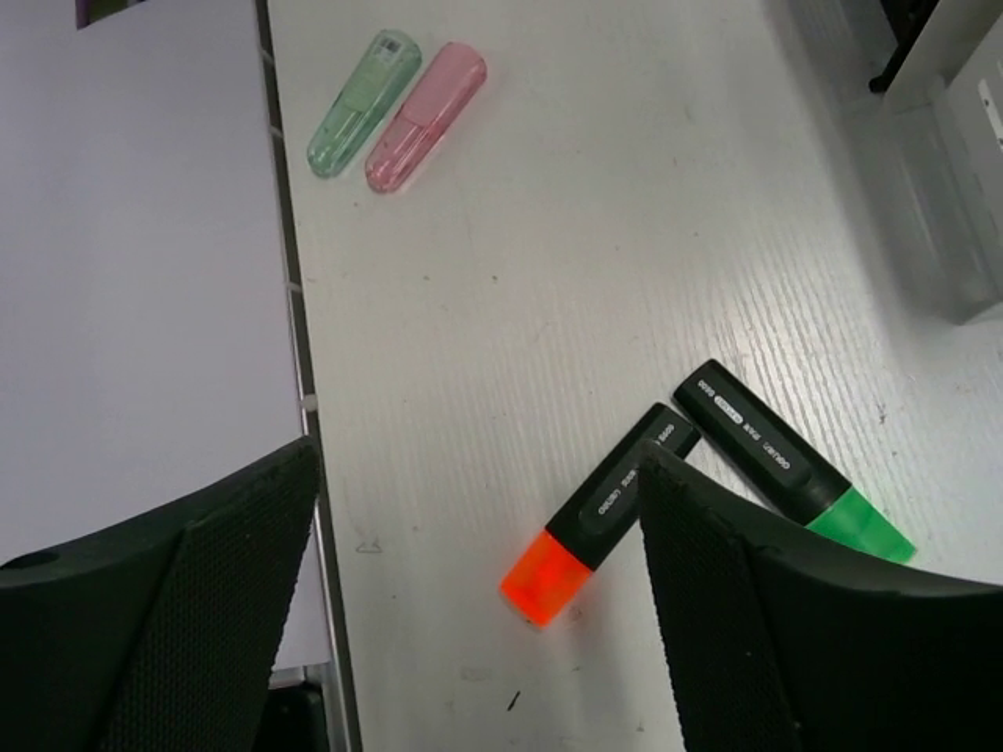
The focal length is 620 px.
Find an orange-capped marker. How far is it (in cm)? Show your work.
Pixel: (586, 528)
Opposite edges: (518, 609), (680, 417)
Size in pixels = sqrt((680 - 518)**2 + (609 - 417)**2) = 251 px
Physical size ~ 10.4 cm
Depth = focal length * physical size / size in pixels = 620 * 10.4 / 251 = 25.7 cm
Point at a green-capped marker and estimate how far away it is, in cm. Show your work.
Pixel: (387, 66)
Opposite edges: (317, 173), (408, 36)
Size in pixels = sqrt((408 - 317)**2 + (173 - 36)**2) = 164 px
Physical size ~ 8.6 cm
Depth = focal length * physical size / size in pixels = 620 * 8.6 / 164 = 32.5 cm
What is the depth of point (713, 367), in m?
0.26
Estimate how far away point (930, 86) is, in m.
0.25
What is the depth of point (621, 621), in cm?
25.6
